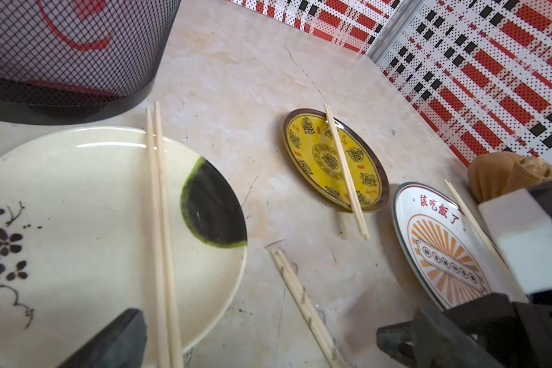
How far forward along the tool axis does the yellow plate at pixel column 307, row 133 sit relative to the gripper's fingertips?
27.6 cm
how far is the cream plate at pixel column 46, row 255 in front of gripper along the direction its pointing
4.9 cm
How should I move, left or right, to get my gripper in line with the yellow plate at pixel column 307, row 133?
right
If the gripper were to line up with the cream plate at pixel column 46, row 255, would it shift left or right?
left
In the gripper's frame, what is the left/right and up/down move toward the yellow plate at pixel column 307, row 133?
right: 3.9 cm, then down: 4.4 cm
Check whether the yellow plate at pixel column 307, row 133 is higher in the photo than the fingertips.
yes
